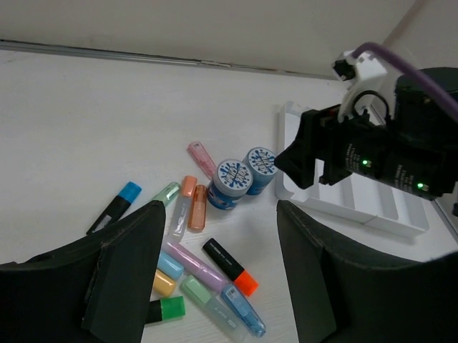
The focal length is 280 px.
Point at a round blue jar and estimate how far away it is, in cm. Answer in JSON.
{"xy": [231, 181], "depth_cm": 44.5}
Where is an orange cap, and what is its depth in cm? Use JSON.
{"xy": [245, 282], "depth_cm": 42.1}
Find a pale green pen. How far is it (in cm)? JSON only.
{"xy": [169, 193], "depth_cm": 46.7}
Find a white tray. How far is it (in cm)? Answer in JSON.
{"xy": [363, 200], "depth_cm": 60.9}
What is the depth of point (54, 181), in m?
0.427
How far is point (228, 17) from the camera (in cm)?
63.7
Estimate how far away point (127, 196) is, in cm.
43.4
